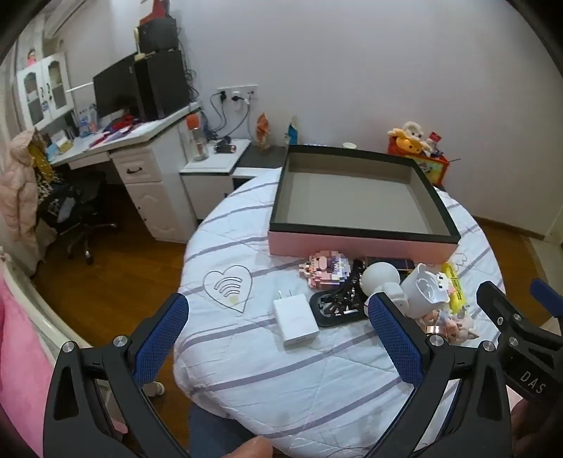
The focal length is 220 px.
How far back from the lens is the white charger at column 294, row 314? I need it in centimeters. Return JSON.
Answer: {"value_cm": 22.2}
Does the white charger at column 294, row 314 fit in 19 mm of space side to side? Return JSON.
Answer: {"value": false}
